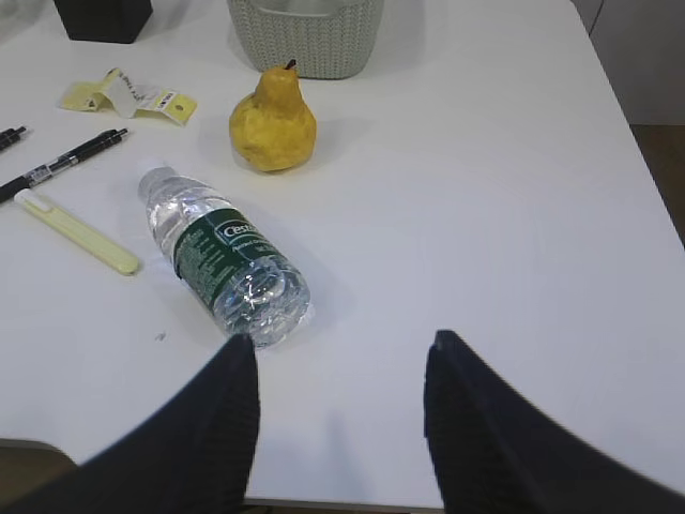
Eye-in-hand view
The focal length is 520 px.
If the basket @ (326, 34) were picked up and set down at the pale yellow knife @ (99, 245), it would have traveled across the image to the left.
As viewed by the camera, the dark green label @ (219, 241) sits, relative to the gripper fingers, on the left.
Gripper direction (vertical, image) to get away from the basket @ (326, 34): down.
